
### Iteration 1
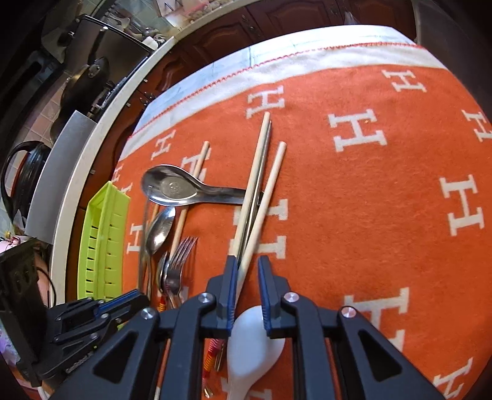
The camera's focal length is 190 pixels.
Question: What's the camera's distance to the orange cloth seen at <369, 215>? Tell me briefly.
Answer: About 10.7 cm.

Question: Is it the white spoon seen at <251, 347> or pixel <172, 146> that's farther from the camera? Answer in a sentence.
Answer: That would be pixel <172, 146>.

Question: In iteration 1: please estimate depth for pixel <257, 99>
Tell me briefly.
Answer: Depth: 19.5 cm.

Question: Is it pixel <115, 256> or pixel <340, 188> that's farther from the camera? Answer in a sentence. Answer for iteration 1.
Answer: Pixel <115, 256> is further.


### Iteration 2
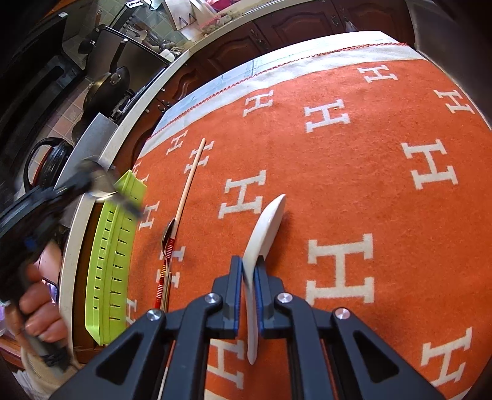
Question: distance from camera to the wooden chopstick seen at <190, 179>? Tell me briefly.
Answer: Looks like 23.3 cm.

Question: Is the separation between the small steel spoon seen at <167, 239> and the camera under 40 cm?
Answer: Yes

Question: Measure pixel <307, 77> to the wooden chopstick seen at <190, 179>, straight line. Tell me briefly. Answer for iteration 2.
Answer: Roughly 21.6 cm in a straight line.

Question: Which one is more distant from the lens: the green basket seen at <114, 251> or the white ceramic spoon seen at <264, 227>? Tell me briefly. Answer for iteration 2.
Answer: The green basket, by depth.

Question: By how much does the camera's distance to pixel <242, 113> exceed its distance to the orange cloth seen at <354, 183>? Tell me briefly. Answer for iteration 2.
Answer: About 11.6 cm further away.

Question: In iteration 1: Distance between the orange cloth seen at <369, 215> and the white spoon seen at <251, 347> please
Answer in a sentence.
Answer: It's about 11.7 cm.

